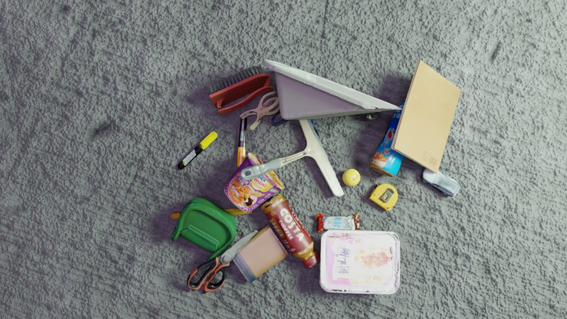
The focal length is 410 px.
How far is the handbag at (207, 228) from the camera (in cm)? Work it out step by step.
Edges: (177, 213), (231, 243)
Actual size parallel to the image plane ≈ 14.0 cm
Apparent size = √((231 - 177)² + (243 - 213)²) = 62 px
Distance from the camera = focal length · actual size / apparent size = 410 · 14.0 / 62 = 92.6 cm
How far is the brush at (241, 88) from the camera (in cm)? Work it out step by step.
Edges: (211, 102), (269, 76)
Actual size parallel to the image plane ≈ 14.7 cm
Apparent size = √((269 - 211)² + (102 - 76)²) = 64 px
Distance from the camera = focal length · actual size / apparent size = 410 · 14.7 / 64 = 94.2 cm
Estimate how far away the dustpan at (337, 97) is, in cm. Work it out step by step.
Edges: (262, 63), (399, 109)
Actual size parallel to the image plane ≈ 30.0 cm
Apparent size = √((399 - 262)² + (109 - 63)²) = 145 px
Distance from the camera = focal length · actual size / apparent size = 410 · 30.0 / 145 = 84.8 cm
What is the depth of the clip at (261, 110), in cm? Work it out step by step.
Edges: (242, 119), (275, 91)
Actual size parallel to the image plane ≈ 10.1 cm
Apparent size = √((275 - 242)² + (119 - 91)²) = 43 px
Distance from the camera = focal length · actual size / apparent size = 410 · 10.1 / 43 = 96.3 cm
